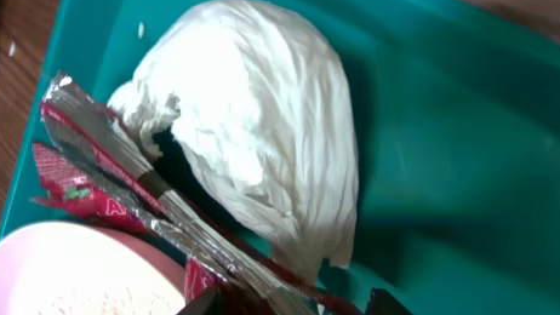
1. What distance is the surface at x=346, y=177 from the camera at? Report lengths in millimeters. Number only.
109
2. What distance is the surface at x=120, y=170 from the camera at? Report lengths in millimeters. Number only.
113
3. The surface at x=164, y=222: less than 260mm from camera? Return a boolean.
true
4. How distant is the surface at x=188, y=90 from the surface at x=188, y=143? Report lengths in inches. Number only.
0.6
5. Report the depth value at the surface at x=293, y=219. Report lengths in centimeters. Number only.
11.0
